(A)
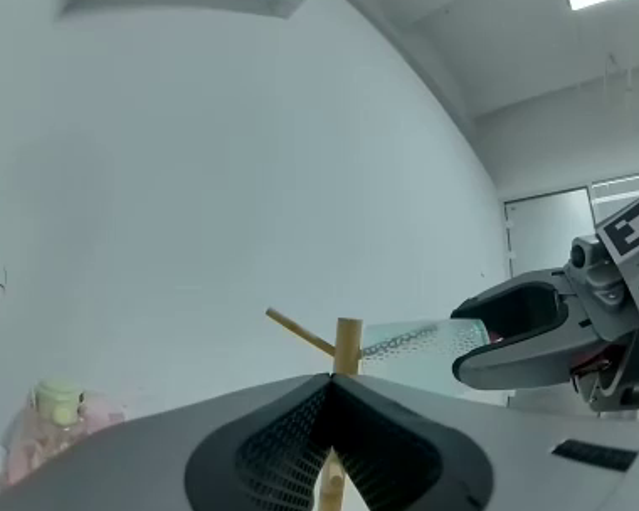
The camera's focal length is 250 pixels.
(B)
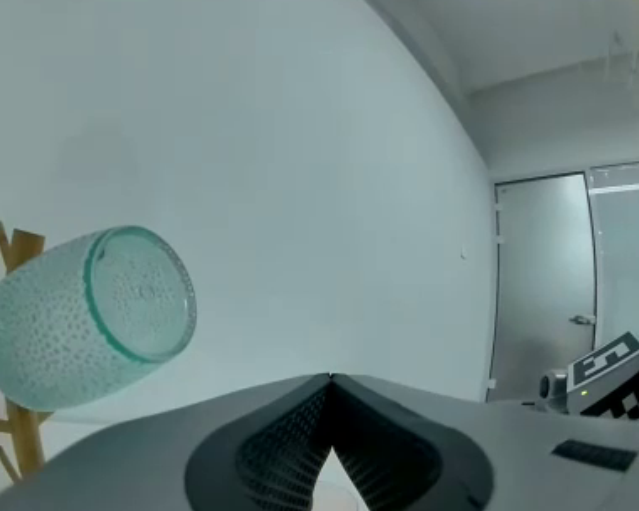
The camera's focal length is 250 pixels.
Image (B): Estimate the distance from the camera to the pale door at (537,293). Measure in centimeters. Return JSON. {"answer_cm": 181.7}
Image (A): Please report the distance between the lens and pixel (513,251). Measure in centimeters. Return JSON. {"answer_cm": 219.7}
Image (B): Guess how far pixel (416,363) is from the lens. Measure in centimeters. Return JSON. {"answer_cm": 110.4}
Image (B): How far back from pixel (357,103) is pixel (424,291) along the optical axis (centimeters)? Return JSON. {"answer_cm": 29.4}
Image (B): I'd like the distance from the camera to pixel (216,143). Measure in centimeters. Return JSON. {"answer_cm": 53.5}
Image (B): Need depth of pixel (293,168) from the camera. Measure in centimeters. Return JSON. {"answer_cm": 67.8}
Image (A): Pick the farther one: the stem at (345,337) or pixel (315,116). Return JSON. {"answer": "pixel (315,116)"}
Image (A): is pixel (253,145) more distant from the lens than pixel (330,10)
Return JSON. {"answer": false}
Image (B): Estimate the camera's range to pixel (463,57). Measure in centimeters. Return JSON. {"answer_cm": 190.3}
